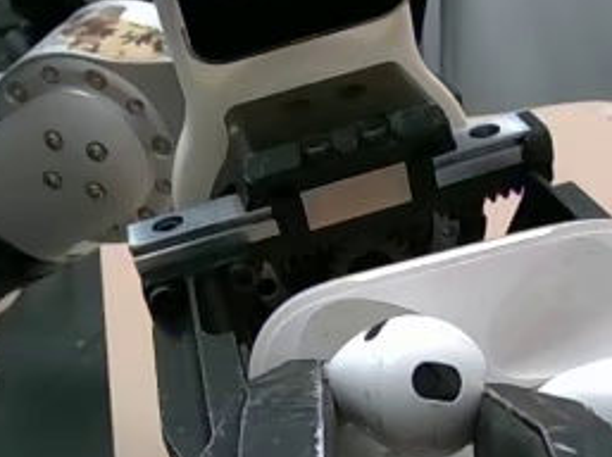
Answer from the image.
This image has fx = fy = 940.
> Verify: the spot at pixel (103, 229) has smaller depth from the camera than the spot at pixel (344, 141). Write 1 for yes and 0 for no.
0
> Distance of the spot at pixel (36, 241) from the lens in centimetres?
Roughly 27.3 cm.
> Distance of the spot at pixel (46, 258) from the lens in centimetres?
Roughly 28.1 cm.
> In this picture, how far from the camera is the spot at pixel (165, 320) in centimetres?
Roughly 15.2 cm.
